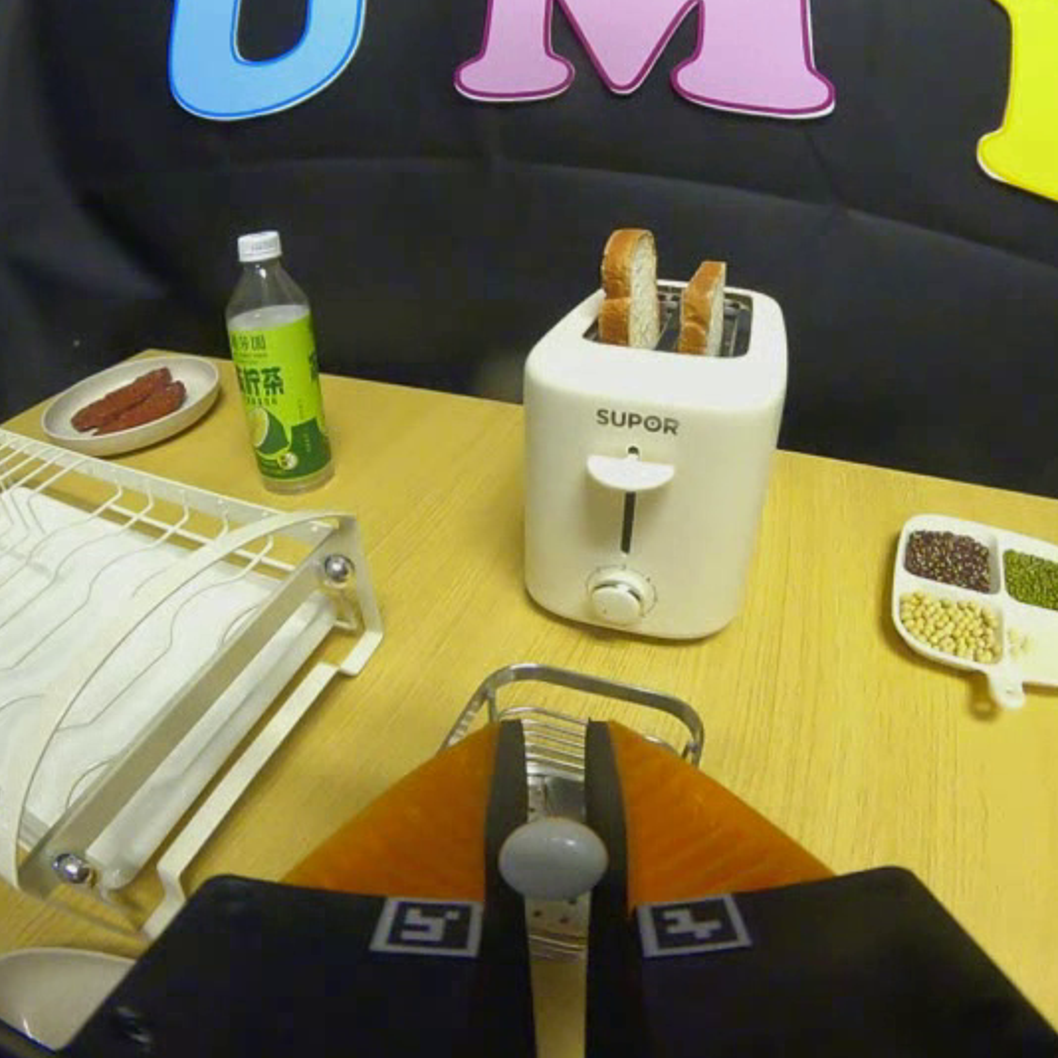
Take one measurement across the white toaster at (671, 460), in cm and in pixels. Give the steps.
True span ≈ 11.3 cm
Endpoints: (526, 447), (771, 469)
Apparent span = √((771 - 526)² + (469 - 447)²) = 246 px
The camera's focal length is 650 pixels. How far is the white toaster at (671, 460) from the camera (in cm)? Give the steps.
Distance = focal length × true span / apparent span = 650 × 11.3 / 246 = 29.9 cm
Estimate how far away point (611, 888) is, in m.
0.08
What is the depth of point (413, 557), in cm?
40.1
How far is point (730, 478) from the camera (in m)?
0.28
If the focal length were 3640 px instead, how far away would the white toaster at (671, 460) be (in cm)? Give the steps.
Distance = focal length × true span / apparent span = 3640 × 11.3 / 246 = 167.2 cm
